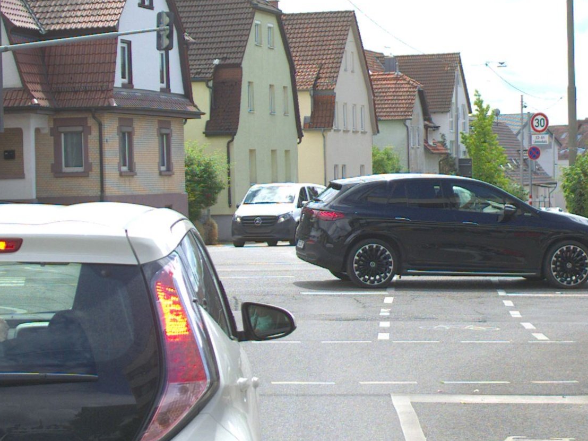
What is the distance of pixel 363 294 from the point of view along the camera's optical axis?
25829 mm

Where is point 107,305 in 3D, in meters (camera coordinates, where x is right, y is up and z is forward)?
(-0.52, -0.23, 5.04)

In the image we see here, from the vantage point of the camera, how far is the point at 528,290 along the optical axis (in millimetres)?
27159

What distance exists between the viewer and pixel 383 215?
2680 centimetres

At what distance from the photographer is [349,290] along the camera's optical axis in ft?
86.5

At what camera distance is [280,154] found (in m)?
78.8

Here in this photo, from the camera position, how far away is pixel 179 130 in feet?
220

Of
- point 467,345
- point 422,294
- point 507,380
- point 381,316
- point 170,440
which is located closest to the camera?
point 170,440

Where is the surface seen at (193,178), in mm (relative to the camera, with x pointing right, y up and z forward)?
(-3789, 1587, 68700)

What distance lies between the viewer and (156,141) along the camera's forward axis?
65.1 m

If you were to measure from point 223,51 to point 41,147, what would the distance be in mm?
16605

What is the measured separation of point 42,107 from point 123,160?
11.3 feet

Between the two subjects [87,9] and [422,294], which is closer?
[422,294]

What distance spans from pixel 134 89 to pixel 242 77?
1348 cm

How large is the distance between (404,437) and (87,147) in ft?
171

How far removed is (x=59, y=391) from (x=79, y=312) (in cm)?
26

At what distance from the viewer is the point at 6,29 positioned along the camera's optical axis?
54.4m

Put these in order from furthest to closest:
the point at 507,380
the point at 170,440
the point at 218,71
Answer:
the point at 218,71 > the point at 507,380 > the point at 170,440

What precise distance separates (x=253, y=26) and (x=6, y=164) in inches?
709

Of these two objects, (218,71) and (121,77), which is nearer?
(121,77)

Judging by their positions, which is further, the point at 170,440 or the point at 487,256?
the point at 487,256

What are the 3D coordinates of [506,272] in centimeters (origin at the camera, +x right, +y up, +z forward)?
(316, -77, 2707)

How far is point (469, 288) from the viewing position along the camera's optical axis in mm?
27096
